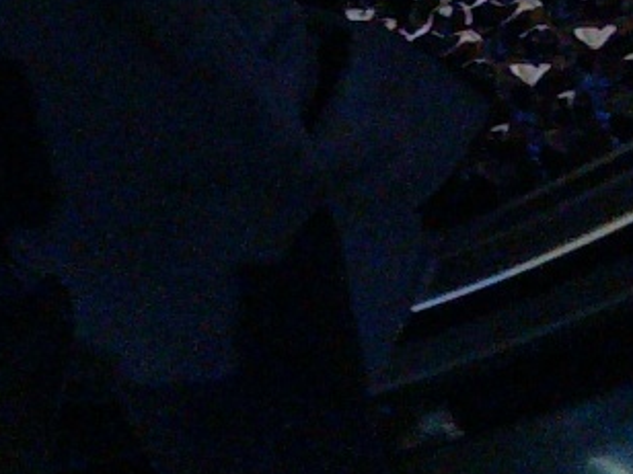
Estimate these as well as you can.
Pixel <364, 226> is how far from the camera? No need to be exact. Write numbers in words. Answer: Twenty-two centimetres.
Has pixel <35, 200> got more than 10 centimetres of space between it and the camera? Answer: Yes.
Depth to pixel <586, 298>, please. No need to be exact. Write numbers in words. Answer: Twenty centimetres.
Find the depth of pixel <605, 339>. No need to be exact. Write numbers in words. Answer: Nineteen centimetres.
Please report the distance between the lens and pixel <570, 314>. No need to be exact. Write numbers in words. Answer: Twenty centimetres.
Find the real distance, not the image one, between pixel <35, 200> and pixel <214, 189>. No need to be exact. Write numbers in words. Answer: Four centimetres.
